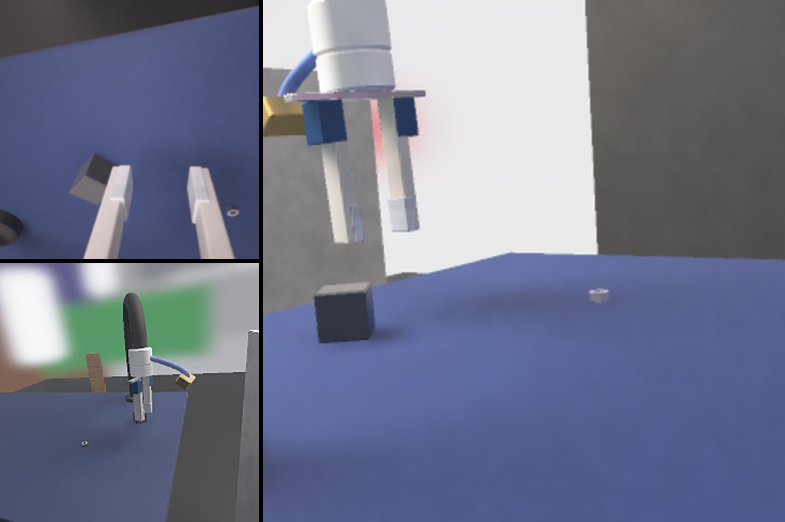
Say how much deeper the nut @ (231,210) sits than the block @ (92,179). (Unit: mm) 55
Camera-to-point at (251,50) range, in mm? 141
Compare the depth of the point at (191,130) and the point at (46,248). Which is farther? point at (46,248)
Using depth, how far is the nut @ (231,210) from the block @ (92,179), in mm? 214
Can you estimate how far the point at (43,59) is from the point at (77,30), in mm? 955
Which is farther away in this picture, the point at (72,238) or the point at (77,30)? point at (77,30)
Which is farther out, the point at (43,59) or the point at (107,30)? point at (107,30)
